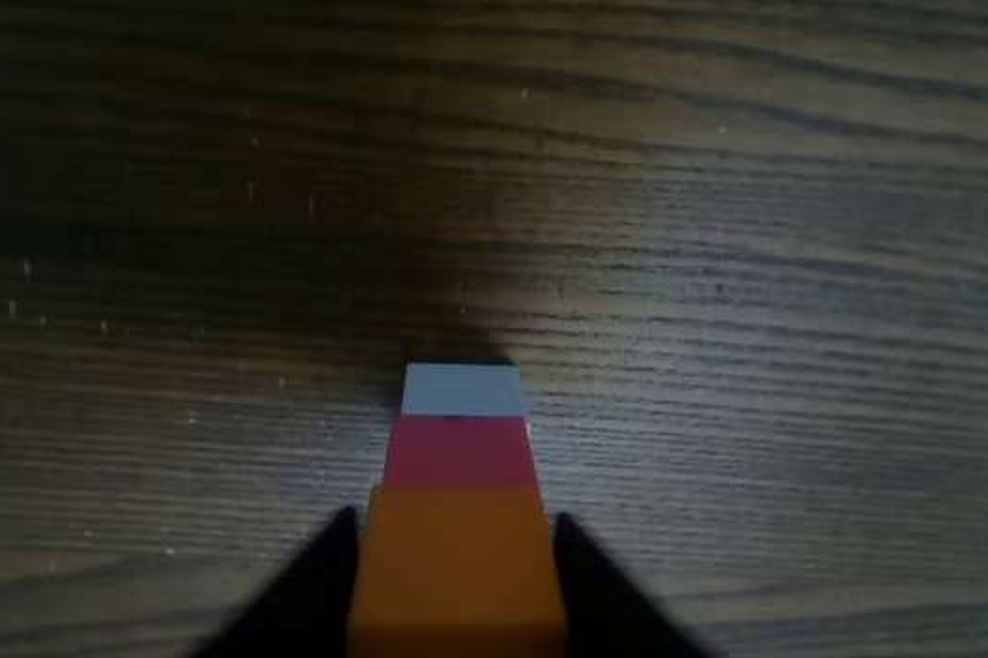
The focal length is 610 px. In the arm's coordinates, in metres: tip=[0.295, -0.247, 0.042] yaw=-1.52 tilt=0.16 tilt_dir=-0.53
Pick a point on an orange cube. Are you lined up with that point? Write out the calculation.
Orange cube: pixel (456, 598)
Spot straight below the gripper: (442, 400)
Error right in the picture ≈ 0.001 m
Error up in the picture ≈ 0.012 m (measured parallel to the ground, though from here the point appears below the landing spot)
Picture right, in the arm's axes = (cos(yaw), sin(yaw)) = (cos(-1.52), sin(-1.52)) = (0.051, -0.999)
Picture up, in the arm's axes = (-sin(yaw), cos(yaw)) = (0.999, 0.051)
Move = error right × picture right + error up × picture up = 0.001 × (0.051, -0.999) + 0.012 × (0.999, 0.051) = (0.012, 0.000) m
Goal = tip + move = (0.295, -0.247) + (0.012, 0.000) = (0.307, -0.247) m
Length of the move = √(0.012² + 0.000²) = 0.012 m
Lined up (within 0.02 m)? 0.012 < 0.02, so yes
